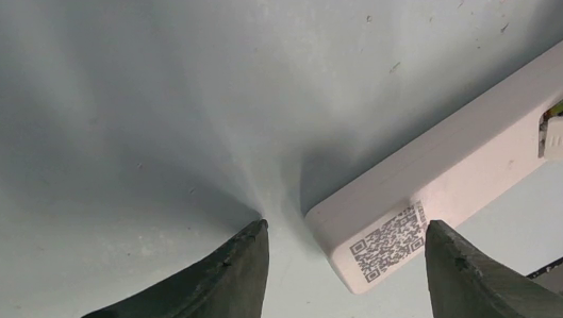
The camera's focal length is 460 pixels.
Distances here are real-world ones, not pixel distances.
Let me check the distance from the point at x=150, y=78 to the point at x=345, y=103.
about 2.2 in
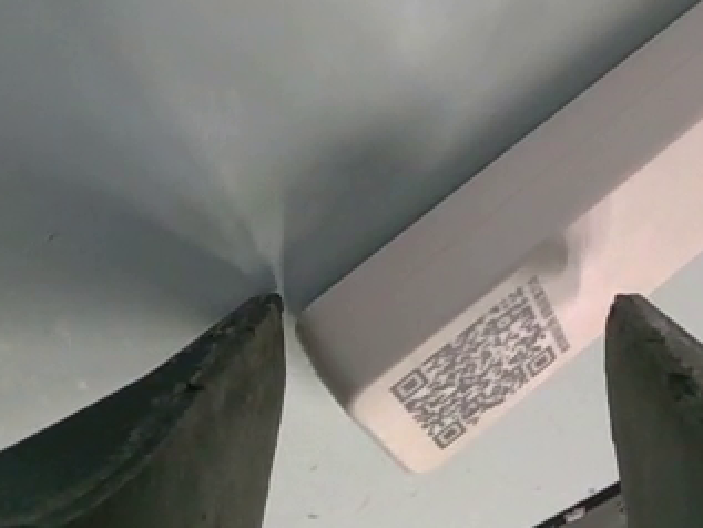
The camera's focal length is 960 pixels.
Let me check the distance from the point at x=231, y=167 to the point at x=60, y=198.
about 0.9 in
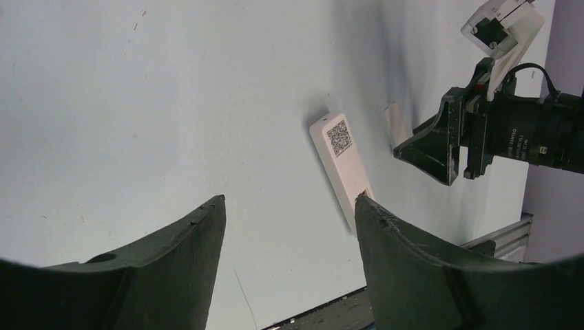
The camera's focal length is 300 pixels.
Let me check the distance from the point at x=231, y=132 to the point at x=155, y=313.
about 7.3 in
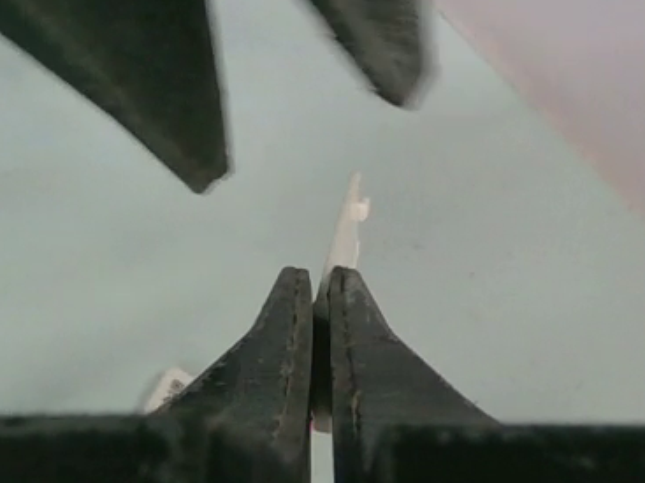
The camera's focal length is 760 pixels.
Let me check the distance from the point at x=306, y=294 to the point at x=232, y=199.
about 14.4 in
